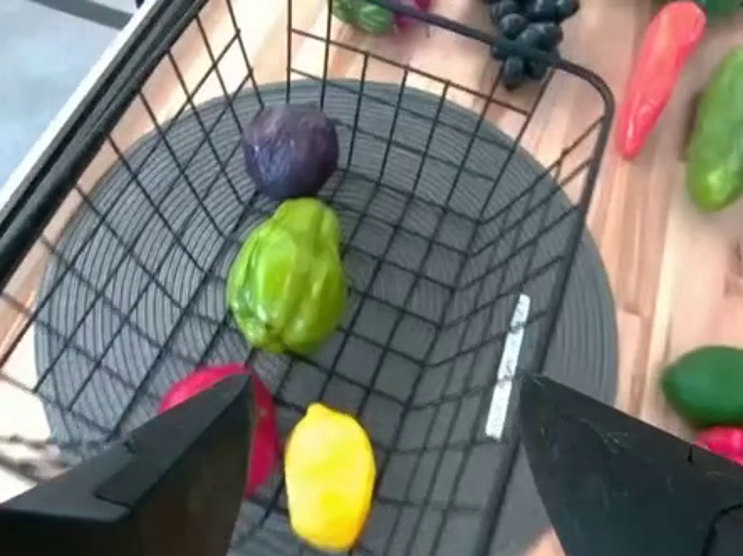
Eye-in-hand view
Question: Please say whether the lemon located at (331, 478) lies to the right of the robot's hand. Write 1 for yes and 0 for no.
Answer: 0

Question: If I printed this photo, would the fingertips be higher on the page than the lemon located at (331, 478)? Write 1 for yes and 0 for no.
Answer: 1

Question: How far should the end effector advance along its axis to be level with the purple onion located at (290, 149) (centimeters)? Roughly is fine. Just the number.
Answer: 25

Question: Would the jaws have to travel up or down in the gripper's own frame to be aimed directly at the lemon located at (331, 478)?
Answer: down

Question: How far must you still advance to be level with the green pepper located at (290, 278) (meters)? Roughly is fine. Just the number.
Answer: 0.18

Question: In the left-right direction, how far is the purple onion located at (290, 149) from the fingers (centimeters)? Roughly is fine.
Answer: left: 5

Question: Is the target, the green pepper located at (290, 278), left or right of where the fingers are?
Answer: left

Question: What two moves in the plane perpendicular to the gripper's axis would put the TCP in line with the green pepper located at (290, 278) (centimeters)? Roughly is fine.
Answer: left: 4; down: 3

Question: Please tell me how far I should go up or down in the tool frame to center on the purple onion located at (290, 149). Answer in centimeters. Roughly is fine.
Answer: up: 3

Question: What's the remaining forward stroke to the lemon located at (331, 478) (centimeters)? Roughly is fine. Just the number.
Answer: 12

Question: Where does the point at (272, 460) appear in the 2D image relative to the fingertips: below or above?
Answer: below

